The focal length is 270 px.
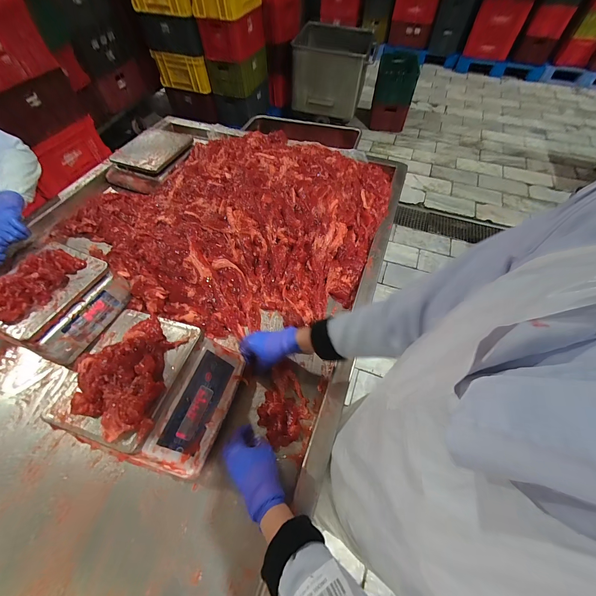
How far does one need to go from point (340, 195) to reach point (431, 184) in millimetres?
1809

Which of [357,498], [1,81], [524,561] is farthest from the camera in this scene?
[1,81]

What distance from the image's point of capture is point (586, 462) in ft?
0.359

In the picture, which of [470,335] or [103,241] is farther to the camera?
[103,241]

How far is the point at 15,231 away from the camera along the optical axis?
0.663m

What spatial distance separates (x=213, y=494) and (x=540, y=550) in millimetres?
488

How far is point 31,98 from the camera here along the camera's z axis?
1.397 meters

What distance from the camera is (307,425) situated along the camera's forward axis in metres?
0.520

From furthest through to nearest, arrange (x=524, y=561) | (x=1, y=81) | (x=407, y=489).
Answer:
(x=1, y=81)
(x=407, y=489)
(x=524, y=561)

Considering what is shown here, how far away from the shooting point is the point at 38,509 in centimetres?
46.9

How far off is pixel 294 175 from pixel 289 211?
0.455ft

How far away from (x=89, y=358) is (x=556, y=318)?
572 millimetres

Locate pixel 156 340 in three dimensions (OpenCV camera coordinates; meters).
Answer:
(-0.243, 0.073, 0.460)

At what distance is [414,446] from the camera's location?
19.6 centimetres

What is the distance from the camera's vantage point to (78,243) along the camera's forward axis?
31.74 inches

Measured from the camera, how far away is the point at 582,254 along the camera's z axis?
16.4cm

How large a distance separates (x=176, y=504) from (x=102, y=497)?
14.0cm

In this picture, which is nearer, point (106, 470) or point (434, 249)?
point (106, 470)

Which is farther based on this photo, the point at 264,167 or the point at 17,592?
the point at 264,167

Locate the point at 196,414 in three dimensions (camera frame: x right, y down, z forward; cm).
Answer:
(-17.8, 20.4, 46.8)

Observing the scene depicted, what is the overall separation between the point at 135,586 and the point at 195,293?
519 millimetres

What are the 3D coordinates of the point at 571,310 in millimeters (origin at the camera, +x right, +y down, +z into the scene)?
(155, 7, 151)

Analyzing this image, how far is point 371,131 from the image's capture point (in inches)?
95.87
